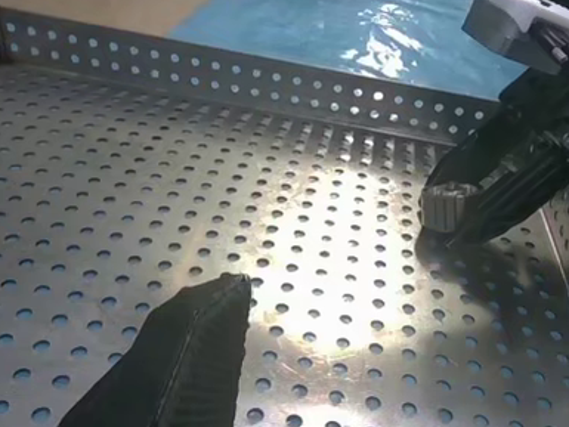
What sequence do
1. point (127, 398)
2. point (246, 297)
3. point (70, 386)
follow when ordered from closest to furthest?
point (127, 398)
point (246, 297)
point (70, 386)

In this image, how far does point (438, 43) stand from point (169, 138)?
348 millimetres

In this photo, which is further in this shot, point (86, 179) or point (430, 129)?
point (430, 129)

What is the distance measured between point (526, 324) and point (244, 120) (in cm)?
23.7

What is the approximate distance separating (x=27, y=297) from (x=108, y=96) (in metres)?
0.202

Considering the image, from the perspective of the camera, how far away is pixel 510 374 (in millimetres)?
238

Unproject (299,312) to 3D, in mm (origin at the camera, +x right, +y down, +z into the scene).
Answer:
(7, 45, 260)

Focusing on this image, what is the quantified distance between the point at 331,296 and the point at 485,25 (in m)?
0.148

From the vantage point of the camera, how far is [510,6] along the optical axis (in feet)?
0.841

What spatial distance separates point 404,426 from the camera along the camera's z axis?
0.213 m

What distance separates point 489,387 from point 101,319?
0.539 feet

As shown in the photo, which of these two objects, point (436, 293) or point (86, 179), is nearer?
point (436, 293)

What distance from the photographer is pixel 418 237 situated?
1.036ft

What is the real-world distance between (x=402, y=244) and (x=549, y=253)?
0.086 m

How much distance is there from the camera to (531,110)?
0.294m

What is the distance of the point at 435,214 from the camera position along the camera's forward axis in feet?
1.023

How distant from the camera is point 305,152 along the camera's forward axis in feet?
1.248

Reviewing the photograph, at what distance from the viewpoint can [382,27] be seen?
2.039ft

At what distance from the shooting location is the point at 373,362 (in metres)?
0.239

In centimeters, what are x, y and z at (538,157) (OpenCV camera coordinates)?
(12.4, -2.8, 27.1)

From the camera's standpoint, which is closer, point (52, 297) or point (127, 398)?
point (127, 398)

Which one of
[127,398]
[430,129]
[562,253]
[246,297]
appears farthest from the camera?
[430,129]

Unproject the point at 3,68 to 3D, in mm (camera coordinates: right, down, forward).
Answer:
(-198, -103, 438)
